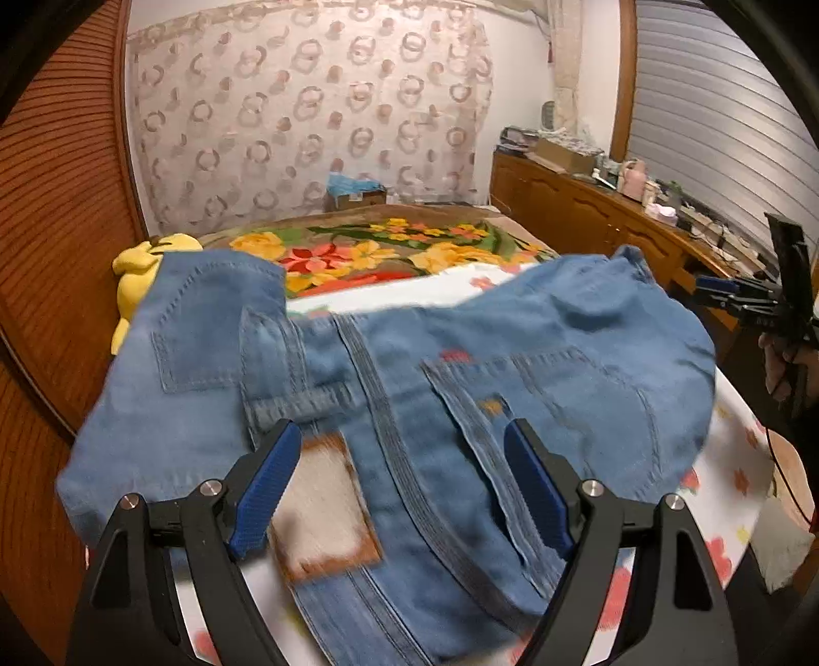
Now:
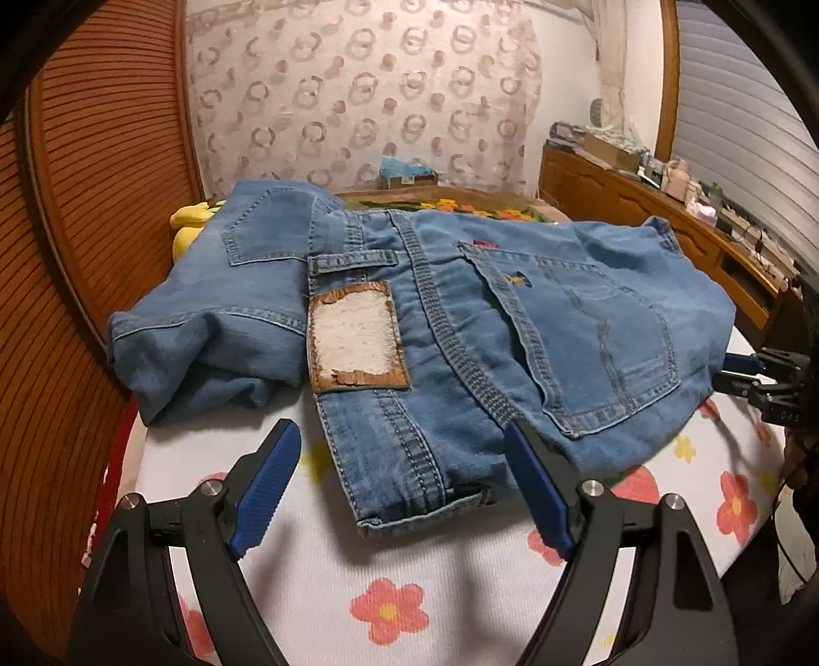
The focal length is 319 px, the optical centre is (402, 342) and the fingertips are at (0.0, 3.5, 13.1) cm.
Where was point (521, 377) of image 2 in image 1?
[502, 551]
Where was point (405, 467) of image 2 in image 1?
[395, 658]
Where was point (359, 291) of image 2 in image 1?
[311, 450]
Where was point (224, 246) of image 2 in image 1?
[156, 355]
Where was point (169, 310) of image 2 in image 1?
[112, 474]
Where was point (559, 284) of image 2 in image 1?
[539, 392]
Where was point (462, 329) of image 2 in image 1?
[435, 495]
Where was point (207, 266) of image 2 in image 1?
[140, 387]
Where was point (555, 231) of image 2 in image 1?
[530, 307]
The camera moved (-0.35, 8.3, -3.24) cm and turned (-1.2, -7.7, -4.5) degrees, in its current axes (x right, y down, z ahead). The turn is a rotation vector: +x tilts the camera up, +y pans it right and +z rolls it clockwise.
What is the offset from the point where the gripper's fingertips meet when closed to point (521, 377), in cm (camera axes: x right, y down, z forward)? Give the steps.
Match in image 1: (502, 551)
Lens distortion: too large to triangulate
Estimated depth ≈ 15.8 cm
Right of the camera ≈ 6.2 cm
Down from the camera ≈ 1.8 cm
Offset = (right, down, depth) - fingertips = (6.2, 1.8, 15.8) - (0.0, 3.5, 13.1) = (6.2, -1.7, 2.7) cm
If I closed now, would that point be between the fingertips? no
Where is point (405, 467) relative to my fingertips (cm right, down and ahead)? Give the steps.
Match in image 1: (395, 658)
Lens distortion: too large to triangulate
Estimated depth ≈ 12.0 cm
Right of the camera ≈ 0.1 cm
Down from the camera ≈ 5.0 cm
Offset = (right, down, depth) - fingertips = (0.1, 5.0, 12.0) - (0.0, 3.5, 13.1) = (0.1, 1.5, -1.1) cm
If I closed now, would that point be between the fingertips? maybe
